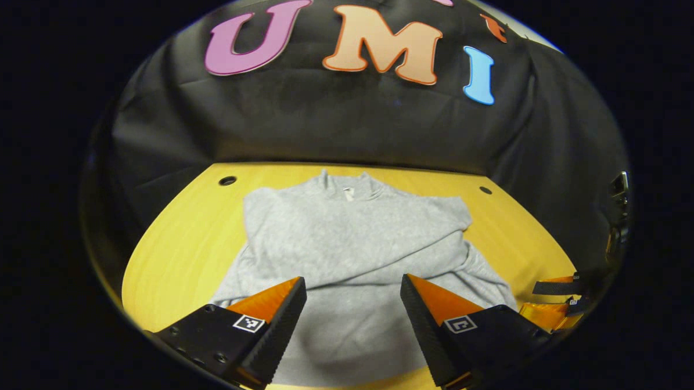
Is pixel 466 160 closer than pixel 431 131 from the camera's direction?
No

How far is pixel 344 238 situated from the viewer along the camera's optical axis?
0.258m

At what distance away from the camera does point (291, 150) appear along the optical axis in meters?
0.498

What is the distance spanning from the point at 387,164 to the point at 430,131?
0.587 feet

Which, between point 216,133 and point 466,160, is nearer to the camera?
point 216,133

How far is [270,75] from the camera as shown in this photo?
35.4cm

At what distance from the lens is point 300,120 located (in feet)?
1.469

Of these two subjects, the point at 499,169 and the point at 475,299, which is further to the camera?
the point at 499,169

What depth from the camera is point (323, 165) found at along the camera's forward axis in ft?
1.751

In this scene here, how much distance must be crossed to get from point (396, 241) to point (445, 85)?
0.527m

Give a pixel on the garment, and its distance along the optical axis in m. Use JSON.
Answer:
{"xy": [356, 250], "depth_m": 0.237}

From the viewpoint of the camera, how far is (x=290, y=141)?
481 millimetres

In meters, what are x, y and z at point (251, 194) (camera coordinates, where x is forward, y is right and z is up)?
(0.306, -0.173, 0.002)

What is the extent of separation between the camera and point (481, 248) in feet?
0.911

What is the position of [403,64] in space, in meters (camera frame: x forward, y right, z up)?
(0.374, 0.148, 0.412)

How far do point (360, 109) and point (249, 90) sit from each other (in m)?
0.312

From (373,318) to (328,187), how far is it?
312 millimetres

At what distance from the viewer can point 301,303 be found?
0.113m

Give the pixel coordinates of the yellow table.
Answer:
(175,250)
